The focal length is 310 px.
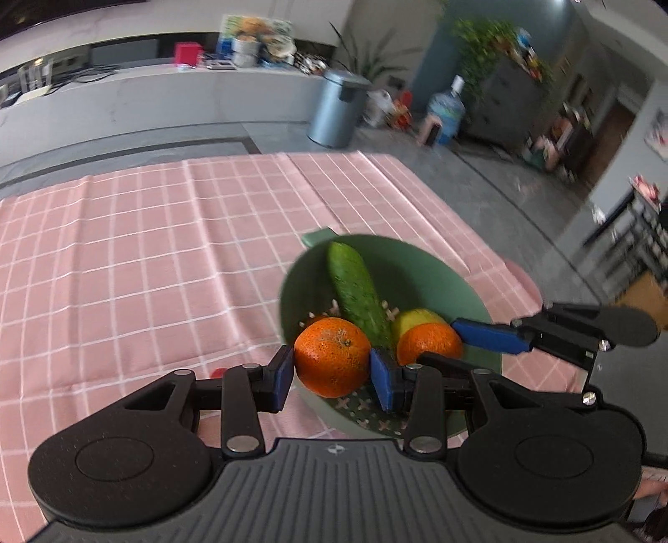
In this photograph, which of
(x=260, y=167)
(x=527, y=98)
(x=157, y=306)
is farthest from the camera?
(x=527, y=98)

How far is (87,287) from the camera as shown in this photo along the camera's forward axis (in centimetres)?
24.6

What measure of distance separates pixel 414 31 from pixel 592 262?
7.157 ft

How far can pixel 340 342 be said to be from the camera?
0.14m

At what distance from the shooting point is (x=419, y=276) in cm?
30.9

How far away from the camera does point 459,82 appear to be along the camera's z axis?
1.88m

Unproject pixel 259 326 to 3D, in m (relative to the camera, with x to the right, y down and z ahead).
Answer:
(-0.070, 0.044, 0.282)

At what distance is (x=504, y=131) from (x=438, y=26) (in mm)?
1348

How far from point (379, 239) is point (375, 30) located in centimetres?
205.3

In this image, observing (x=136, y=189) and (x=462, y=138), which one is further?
(x=462, y=138)

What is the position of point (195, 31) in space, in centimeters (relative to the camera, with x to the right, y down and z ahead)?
(-73.9, -131.1, 113.1)

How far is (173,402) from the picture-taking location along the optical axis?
0.241ft

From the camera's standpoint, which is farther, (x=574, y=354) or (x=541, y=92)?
(x=541, y=92)

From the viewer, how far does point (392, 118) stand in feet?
6.50

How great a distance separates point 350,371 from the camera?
0.14 m

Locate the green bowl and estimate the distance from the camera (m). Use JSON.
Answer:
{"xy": [434, 272], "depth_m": 0.301}

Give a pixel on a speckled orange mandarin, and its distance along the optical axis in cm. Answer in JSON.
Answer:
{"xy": [332, 355], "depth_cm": 13.7}

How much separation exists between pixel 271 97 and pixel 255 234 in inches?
56.50

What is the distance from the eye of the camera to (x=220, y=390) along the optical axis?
8.9cm
